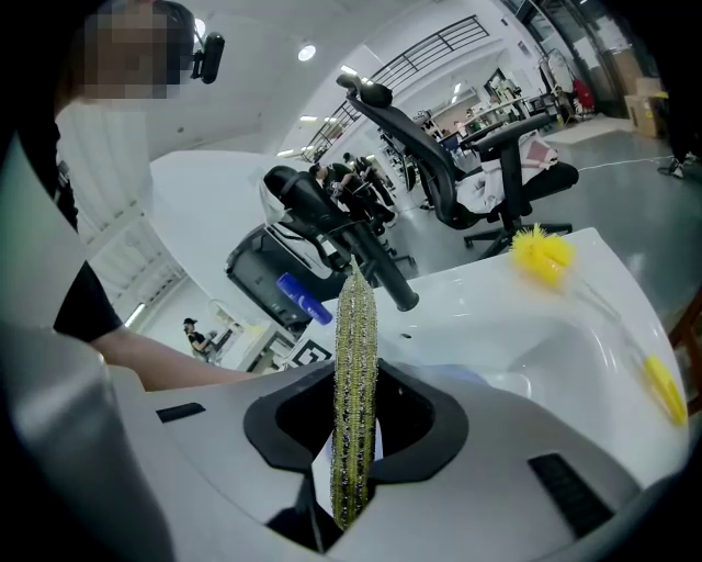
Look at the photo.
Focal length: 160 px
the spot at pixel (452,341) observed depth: 209 millimeters
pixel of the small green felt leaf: Can't see any small green felt leaf
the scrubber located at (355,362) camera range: 74 millimeters
